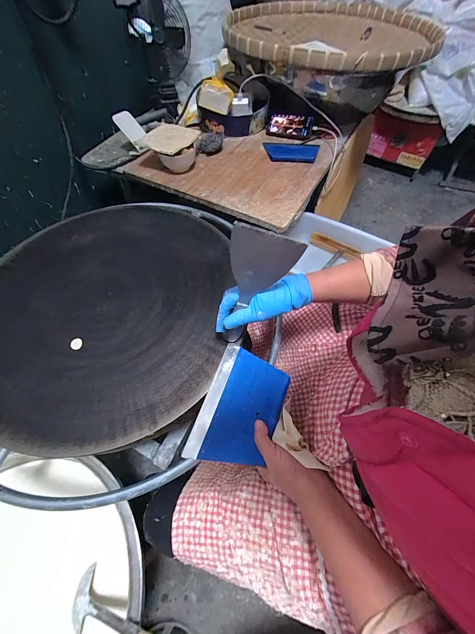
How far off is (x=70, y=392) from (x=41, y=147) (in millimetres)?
903

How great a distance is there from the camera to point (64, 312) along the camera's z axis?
0.503 metres

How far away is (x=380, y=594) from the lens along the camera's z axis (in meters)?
0.232

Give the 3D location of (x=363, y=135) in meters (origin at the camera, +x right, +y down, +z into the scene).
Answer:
(0.527, -0.759, 1.054)

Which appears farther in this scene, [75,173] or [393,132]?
[393,132]

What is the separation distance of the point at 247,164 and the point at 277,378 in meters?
0.720

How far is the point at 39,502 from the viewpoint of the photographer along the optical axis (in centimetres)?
38.1

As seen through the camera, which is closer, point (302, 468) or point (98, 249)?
point (302, 468)

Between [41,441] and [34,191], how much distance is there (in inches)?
34.91

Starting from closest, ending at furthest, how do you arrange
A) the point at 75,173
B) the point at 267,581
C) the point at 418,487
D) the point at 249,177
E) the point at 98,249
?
the point at 418,487, the point at 267,581, the point at 98,249, the point at 249,177, the point at 75,173

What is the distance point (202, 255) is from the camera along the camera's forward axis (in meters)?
0.592

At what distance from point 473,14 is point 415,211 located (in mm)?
826

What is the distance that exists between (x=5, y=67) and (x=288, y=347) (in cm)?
108.7

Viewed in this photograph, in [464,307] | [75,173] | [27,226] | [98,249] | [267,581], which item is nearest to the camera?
[464,307]

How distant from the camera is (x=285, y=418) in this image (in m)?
0.370

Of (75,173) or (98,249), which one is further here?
(75,173)

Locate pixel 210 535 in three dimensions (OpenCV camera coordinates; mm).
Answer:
(-40, 332, 383)

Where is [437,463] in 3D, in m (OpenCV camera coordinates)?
(0.103, 0.075, 0.129)

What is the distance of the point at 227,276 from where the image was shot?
55.4cm

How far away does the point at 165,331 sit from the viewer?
483mm

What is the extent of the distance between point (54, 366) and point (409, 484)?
20.46 inches

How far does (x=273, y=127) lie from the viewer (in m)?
0.906

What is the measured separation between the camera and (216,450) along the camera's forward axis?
1.223ft
